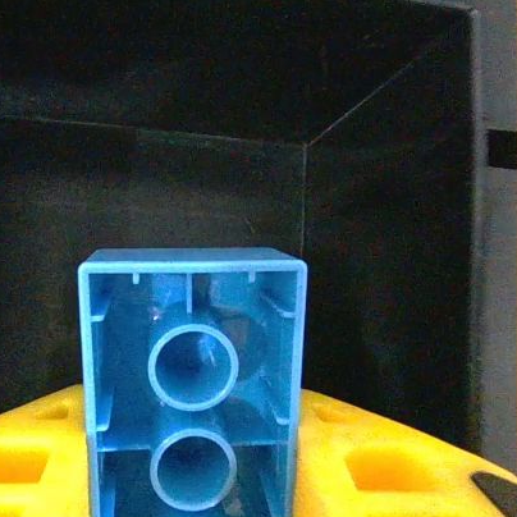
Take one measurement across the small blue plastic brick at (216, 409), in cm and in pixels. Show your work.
Physical span ≈ 3.2 cm
Endpoints: (86, 409), (298, 409)
Apparent span = 298 - 86 = 212 px
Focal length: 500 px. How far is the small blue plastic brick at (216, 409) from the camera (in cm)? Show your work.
Depth = focal length · physical span / apparent span = 500 · 3.2 / 212 = 7.5 cm
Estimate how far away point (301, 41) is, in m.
0.104
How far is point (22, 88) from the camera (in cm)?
13.1
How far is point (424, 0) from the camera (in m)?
0.089
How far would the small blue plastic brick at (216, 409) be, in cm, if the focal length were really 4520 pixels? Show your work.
Depth = focal length · physical span / apparent span = 4520 · 3.2 / 212 = 68.2 cm
